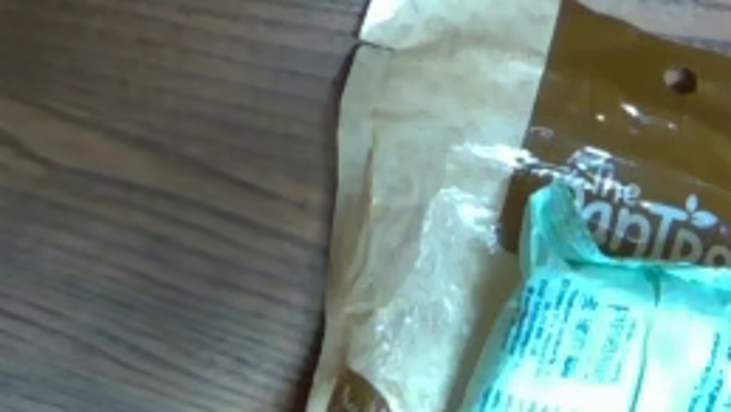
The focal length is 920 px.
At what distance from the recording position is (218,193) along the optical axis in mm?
235

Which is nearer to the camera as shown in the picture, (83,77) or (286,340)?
(83,77)

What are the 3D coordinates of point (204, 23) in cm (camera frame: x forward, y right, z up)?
(22.3, -4.0, 4.5)

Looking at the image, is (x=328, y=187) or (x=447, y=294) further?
(x=328, y=187)

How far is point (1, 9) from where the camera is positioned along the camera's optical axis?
0.218 m

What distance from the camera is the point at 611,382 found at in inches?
7.94

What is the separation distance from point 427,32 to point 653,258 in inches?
2.94

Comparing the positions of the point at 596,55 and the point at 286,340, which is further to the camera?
the point at 286,340

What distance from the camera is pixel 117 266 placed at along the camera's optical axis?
9.40 inches

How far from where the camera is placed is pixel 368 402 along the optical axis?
22.5 cm

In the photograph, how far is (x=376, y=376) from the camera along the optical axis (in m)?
0.222

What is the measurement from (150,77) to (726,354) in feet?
0.476

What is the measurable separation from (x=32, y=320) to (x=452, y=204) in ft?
0.383

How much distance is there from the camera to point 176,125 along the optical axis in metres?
0.229

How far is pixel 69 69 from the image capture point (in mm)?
223

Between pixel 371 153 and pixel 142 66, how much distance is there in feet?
0.202

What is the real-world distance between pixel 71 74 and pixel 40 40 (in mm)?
11

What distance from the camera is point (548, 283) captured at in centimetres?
20.5

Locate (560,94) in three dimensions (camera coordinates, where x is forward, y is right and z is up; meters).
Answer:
(0.215, 0.044, 0.026)

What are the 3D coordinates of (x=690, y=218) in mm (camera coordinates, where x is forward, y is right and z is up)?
(219, 74, -2)

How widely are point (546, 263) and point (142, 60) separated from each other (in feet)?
0.355
